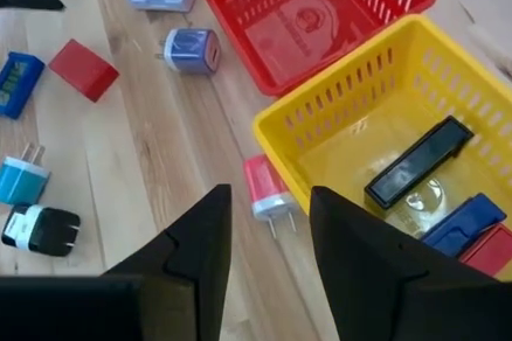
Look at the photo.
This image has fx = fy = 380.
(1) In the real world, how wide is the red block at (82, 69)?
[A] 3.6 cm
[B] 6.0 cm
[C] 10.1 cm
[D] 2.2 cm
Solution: A
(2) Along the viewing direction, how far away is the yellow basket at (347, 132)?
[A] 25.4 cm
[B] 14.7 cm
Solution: A
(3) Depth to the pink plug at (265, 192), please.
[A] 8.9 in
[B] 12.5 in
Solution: A
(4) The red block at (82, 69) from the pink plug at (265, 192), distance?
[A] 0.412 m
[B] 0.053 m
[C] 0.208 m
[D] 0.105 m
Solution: C
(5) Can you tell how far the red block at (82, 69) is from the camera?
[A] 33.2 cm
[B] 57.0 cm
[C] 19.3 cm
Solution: A
